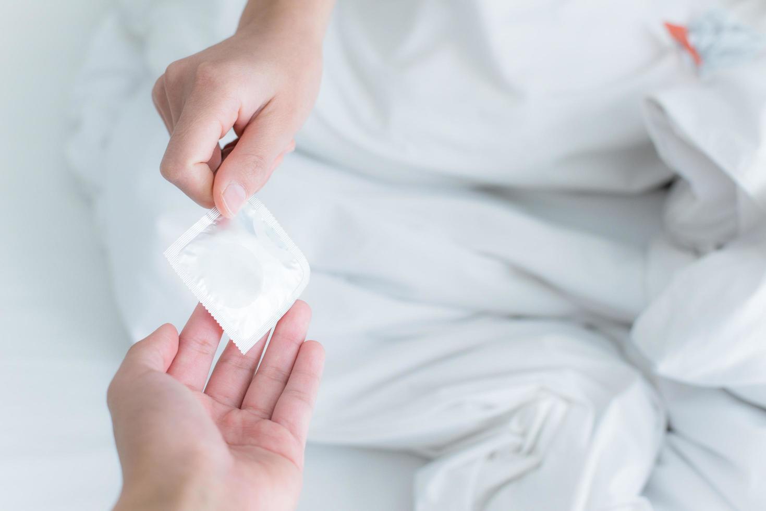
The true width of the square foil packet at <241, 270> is 5.6 cm.
